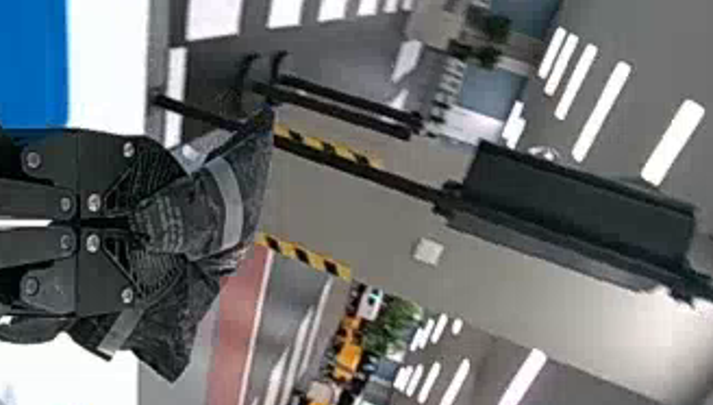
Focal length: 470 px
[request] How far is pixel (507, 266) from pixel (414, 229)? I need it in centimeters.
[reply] Somewhere around 50.6 centimeters.
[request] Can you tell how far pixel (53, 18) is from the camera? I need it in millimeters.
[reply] About 291 millimeters.
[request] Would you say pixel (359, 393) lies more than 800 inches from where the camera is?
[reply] no
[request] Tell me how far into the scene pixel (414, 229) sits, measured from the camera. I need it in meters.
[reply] Around 2.492 meters.
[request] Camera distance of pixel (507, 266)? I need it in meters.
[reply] Maybe 2.419 meters.
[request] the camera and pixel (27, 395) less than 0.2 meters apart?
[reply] no
